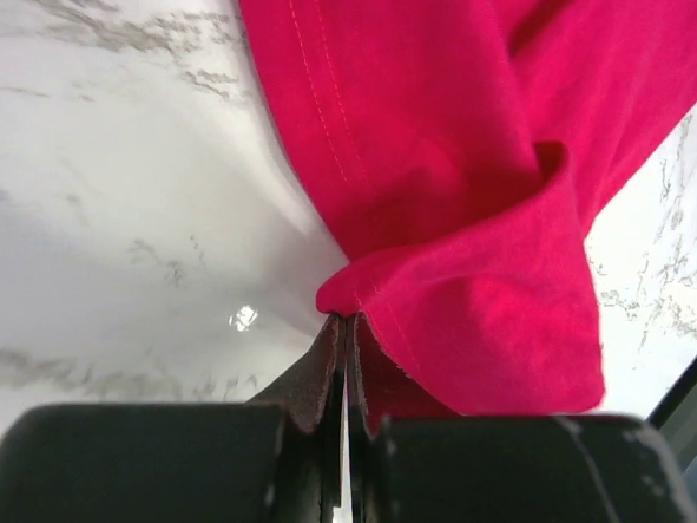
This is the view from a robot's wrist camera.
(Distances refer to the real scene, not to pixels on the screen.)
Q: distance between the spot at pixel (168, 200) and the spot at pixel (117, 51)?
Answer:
1.5 inches
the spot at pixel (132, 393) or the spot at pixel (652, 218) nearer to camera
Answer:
the spot at pixel (132, 393)
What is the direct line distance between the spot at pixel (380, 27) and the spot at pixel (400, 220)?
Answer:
2.3 inches
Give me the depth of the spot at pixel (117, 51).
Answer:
4.5 inches
